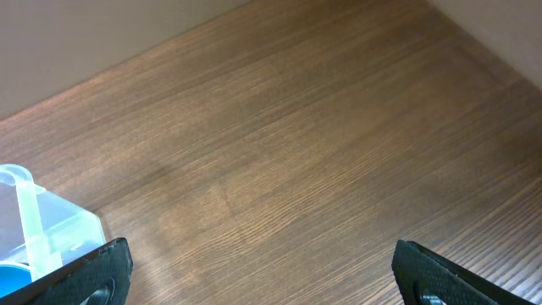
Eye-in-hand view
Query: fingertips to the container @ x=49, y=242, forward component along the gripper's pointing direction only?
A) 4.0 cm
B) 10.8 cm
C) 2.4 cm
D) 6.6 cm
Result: B
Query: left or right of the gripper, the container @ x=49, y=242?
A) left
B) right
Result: A
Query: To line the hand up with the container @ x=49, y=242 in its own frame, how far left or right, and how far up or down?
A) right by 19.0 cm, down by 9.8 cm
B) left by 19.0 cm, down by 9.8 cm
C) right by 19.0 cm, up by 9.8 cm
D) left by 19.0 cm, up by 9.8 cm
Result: B
